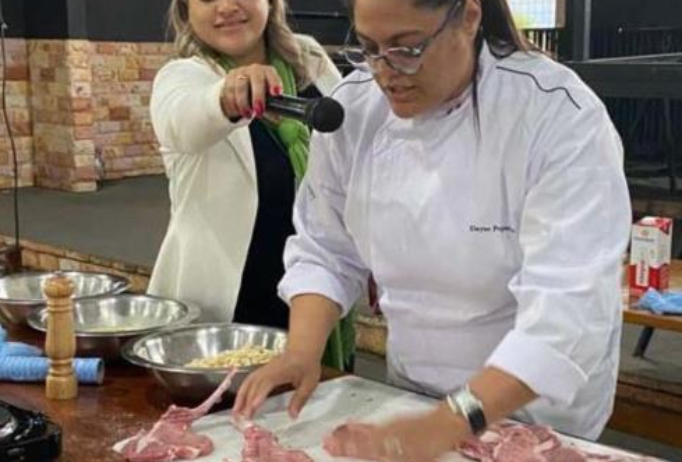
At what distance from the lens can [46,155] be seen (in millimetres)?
7354

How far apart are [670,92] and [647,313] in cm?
163

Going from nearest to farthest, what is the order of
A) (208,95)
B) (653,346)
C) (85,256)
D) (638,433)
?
(208,95), (638,433), (653,346), (85,256)

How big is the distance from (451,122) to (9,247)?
412cm

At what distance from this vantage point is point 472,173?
1.44 meters

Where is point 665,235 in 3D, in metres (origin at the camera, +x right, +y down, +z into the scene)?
(0.96, 0.01, 3.01)

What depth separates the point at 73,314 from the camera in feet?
5.65

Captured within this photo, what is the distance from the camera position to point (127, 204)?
21.5 feet

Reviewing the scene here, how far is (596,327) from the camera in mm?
1276

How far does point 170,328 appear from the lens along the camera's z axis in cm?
177

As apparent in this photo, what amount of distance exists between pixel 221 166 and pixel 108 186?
553 cm

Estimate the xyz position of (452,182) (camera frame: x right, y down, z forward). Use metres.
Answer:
(0.16, -0.07, 1.46)

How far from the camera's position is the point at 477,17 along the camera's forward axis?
1.41 meters

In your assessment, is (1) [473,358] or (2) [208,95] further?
(2) [208,95]

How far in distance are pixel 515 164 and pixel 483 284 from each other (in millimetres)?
182

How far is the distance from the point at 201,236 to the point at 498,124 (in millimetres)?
838

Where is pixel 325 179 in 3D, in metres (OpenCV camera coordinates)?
(-0.02, -0.08, 1.65)

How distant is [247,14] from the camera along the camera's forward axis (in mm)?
2101

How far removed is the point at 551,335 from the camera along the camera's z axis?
1249 millimetres

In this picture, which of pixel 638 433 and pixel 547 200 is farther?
pixel 638 433

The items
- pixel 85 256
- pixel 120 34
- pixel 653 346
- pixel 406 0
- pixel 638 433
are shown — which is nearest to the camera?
pixel 406 0

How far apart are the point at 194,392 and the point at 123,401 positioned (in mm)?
122

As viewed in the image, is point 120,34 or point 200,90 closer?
point 200,90
